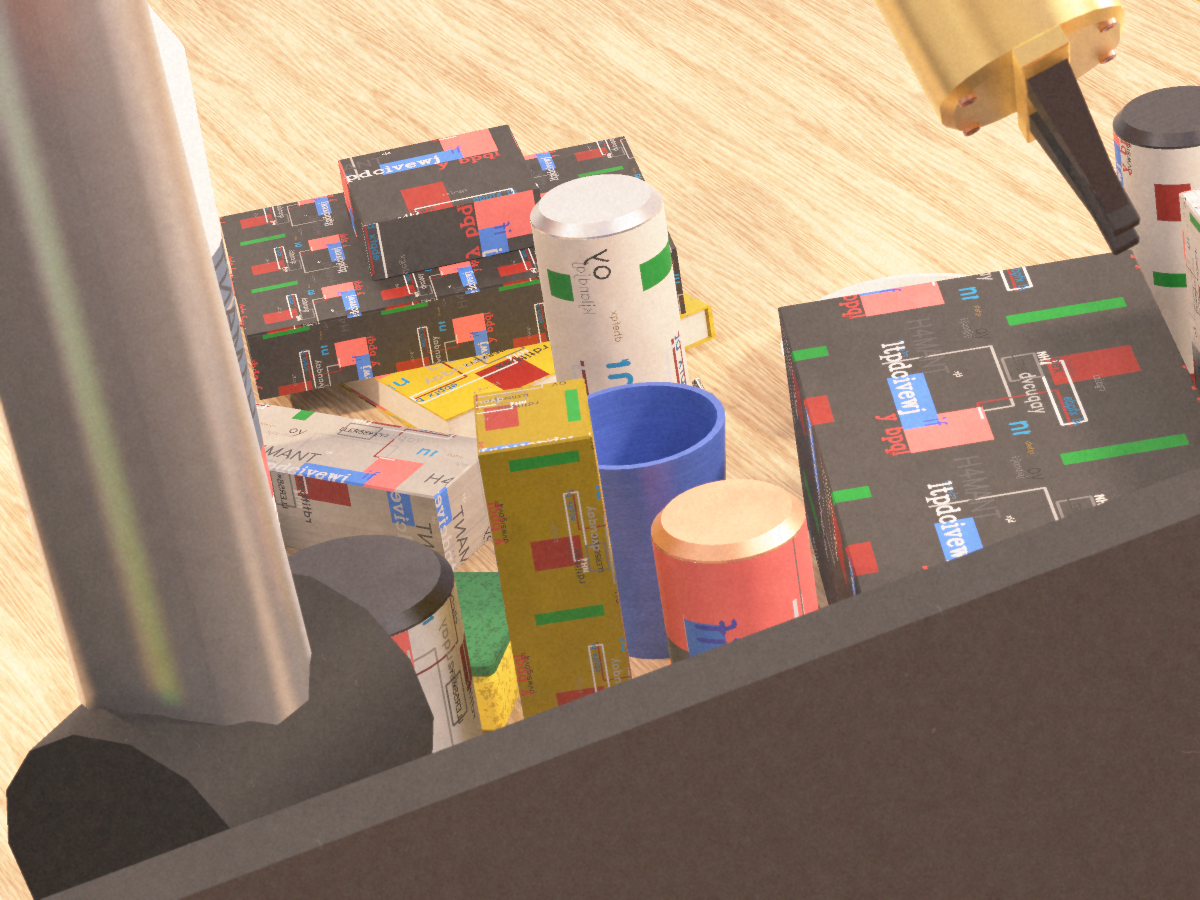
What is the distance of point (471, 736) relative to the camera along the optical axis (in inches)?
60.16

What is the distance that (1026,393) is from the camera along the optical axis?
1.588 meters

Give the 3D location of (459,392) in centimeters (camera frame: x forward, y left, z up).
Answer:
(183.8, 6.0, 2.4)

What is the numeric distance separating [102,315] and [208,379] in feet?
0.145

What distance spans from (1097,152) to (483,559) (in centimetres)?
67.5

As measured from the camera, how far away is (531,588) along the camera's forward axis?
1473 mm

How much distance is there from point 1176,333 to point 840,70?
43.8cm

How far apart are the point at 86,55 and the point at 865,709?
0.346 m

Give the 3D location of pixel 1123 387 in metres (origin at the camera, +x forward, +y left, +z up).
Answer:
(1.581, -0.192, 0.023)

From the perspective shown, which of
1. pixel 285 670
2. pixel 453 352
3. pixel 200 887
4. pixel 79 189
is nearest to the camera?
pixel 200 887

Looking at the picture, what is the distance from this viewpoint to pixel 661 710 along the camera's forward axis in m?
1.011

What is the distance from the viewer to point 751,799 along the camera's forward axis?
1029 mm

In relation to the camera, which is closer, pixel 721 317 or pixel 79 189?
pixel 79 189

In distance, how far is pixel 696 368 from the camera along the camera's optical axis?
6.114ft

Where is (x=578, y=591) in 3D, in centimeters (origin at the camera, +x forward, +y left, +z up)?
(147.5, 0.7, -4.8)

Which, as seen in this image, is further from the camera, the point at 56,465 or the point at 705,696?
the point at 56,465

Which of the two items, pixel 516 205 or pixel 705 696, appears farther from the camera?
pixel 516 205

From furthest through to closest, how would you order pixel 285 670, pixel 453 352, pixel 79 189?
pixel 453 352
pixel 285 670
pixel 79 189

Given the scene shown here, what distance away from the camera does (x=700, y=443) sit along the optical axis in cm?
161.2

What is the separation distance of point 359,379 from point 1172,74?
45.4cm

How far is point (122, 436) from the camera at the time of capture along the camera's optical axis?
1.291 meters

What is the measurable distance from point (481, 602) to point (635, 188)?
18.4 cm

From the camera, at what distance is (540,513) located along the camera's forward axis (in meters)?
1.460
